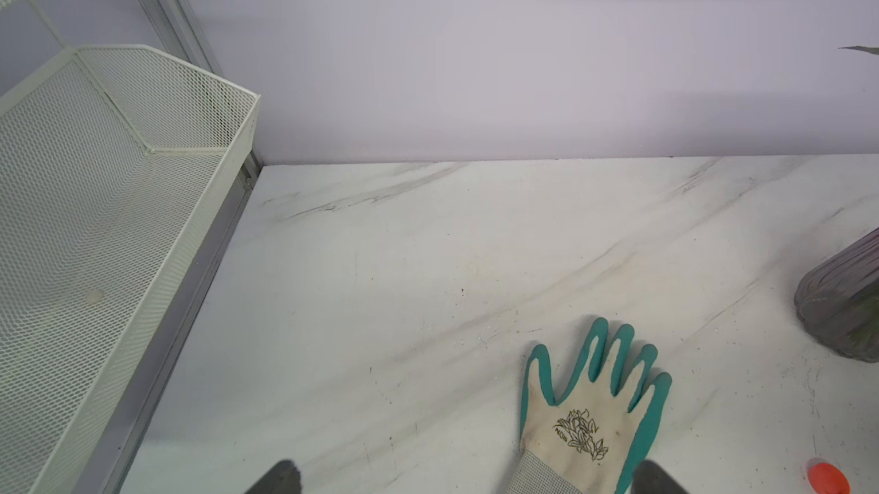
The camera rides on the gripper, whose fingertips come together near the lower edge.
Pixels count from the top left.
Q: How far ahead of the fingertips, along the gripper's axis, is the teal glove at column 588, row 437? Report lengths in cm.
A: 17.7 cm
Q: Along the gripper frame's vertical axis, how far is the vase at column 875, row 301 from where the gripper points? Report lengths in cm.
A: down 9.7 cm
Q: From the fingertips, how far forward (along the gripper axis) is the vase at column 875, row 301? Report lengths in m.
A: 0.234 m
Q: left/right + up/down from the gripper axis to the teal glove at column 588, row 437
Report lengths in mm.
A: right 104 mm / down 193 mm
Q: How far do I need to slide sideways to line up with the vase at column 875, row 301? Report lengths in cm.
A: right 36.6 cm
